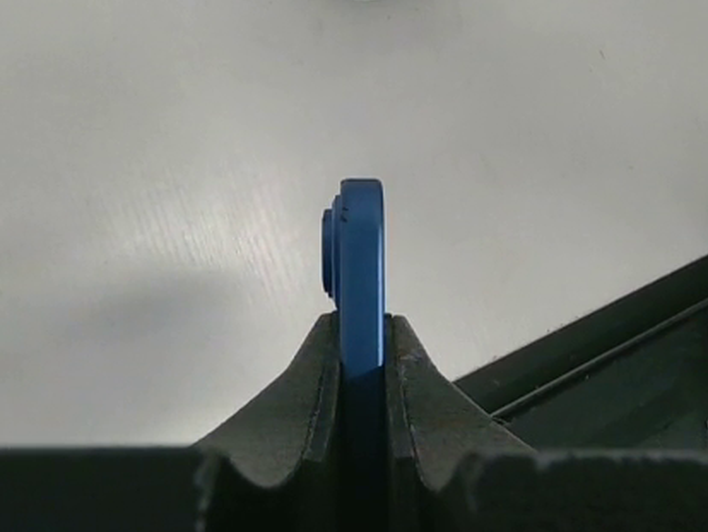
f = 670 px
What distance is pixel column 418, row 26 from the camera at?
Answer: about 41.3 centimeters
Calculate the distance from the phone seen at column 361, row 266 to pixel column 288, row 372.
Answer: about 2.4 centimeters
In this image, is pixel column 103, row 40 over 20 centimeters away from the camera? Return a boolean.
Answer: true
Give the depth of the phone seen at column 361, row 266 relative to the camera.
Answer: about 12.1 centimeters
which is deeper pixel column 613, row 170 or pixel column 153, row 353
Answer: pixel column 613, row 170
